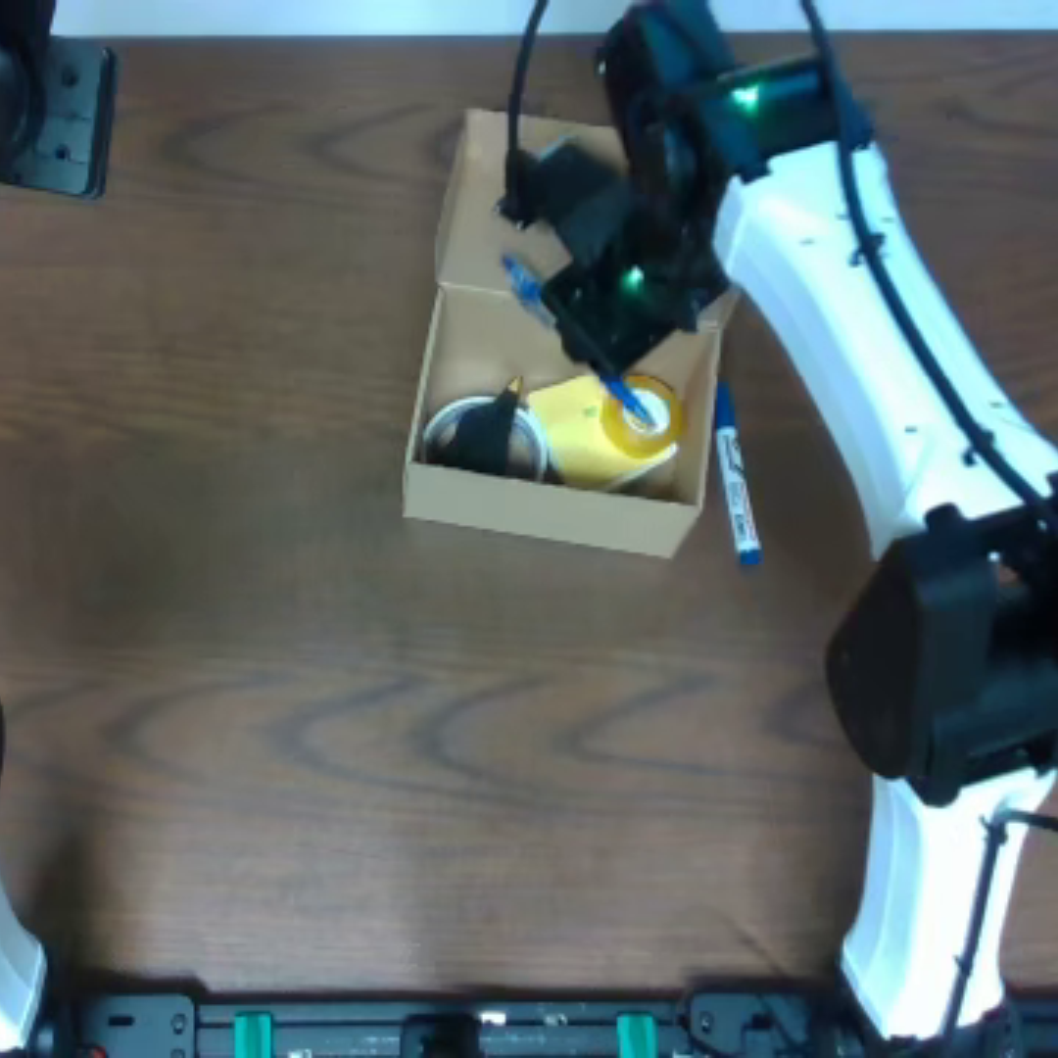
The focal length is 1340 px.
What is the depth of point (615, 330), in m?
0.74
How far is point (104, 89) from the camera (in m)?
0.59
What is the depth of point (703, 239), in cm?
60.3
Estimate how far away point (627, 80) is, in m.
0.67
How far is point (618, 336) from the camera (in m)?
0.74
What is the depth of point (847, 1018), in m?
0.70
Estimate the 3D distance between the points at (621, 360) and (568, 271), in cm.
5.7
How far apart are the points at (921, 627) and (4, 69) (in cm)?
40.2
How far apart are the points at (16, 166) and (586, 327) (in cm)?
31.1
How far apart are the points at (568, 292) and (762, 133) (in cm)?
18.4
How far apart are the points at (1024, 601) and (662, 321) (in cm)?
26.9
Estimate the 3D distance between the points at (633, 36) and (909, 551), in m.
0.32
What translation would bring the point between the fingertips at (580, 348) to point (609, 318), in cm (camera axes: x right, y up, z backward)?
0.1, 0.2, 10.4
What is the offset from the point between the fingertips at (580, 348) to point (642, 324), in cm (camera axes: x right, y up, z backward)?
1.9, -0.1, 10.3
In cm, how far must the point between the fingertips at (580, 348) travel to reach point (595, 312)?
10.5
